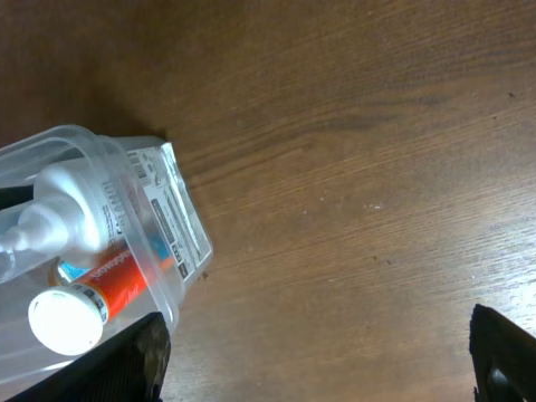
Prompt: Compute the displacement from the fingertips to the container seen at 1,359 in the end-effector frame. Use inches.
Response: left 12.2, down 9.0, forward 7.5

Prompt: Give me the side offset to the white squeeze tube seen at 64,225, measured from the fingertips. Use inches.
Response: left 4.9

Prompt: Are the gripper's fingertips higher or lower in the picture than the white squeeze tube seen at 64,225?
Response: lower

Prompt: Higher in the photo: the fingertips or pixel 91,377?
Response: the fingertips

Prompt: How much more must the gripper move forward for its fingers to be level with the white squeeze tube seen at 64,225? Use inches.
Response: 3.5

